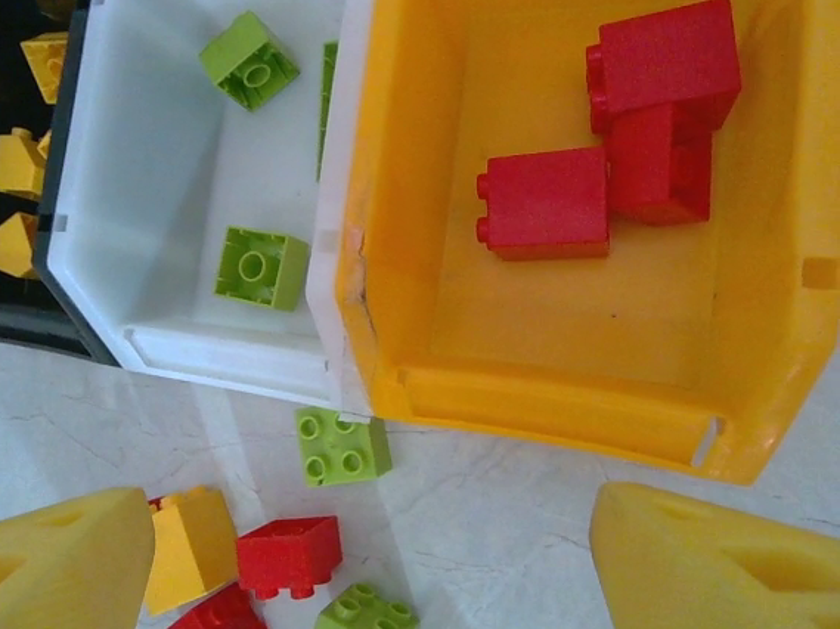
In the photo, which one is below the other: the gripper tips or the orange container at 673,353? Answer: the gripper tips
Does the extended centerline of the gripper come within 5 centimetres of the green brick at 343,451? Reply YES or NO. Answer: NO
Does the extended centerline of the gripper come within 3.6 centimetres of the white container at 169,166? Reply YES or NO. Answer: NO
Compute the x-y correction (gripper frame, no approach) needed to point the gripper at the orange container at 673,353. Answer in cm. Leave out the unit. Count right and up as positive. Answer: (10.9, -3.5)
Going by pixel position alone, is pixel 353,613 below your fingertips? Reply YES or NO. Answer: YES
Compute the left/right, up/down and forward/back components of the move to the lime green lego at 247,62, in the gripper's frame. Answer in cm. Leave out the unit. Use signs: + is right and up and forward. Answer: (-5.3, 5.3, 20.8)
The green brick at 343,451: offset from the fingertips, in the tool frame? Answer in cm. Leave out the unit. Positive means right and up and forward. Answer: (-0.9, -8.4, 11.2)
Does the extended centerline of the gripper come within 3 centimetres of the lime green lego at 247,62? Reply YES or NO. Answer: NO
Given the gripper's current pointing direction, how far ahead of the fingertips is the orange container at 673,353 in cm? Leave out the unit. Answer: 10.7
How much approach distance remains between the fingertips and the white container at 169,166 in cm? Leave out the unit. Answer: 19.0
